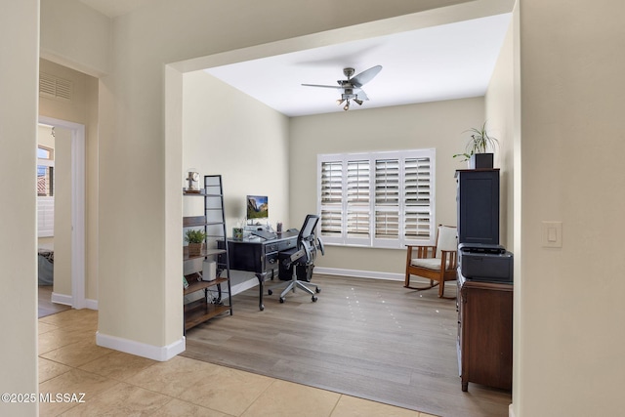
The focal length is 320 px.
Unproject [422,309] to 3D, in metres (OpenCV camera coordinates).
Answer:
(1.34, 1.23, 3.85)

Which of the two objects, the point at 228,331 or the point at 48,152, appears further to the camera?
the point at 48,152

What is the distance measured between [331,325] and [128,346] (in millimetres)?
1886

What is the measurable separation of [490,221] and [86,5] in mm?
3774

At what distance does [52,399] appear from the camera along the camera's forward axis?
2064 millimetres

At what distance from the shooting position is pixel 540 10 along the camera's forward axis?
1611 mm

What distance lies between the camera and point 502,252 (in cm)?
229

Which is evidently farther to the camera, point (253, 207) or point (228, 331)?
point (253, 207)

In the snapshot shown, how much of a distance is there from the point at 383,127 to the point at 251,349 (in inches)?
158

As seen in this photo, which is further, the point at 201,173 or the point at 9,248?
the point at 201,173

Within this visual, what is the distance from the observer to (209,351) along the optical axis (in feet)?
9.04

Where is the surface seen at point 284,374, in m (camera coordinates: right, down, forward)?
(-0.21, 1.26, 2.39)

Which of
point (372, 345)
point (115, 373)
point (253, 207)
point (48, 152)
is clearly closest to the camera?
point (115, 373)

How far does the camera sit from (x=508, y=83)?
2912 millimetres

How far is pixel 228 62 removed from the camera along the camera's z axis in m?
2.55

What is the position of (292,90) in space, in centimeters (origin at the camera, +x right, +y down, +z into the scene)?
(-28, -168, 449)

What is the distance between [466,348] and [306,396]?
3.73ft

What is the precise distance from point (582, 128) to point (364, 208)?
3.96m

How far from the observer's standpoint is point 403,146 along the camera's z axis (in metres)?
5.18

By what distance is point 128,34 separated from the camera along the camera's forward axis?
271cm

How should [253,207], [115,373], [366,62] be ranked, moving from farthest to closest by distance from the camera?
[253,207], [366,62], [115,373]

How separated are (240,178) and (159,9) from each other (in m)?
2.36

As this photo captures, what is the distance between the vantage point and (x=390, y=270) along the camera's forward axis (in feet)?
17.3
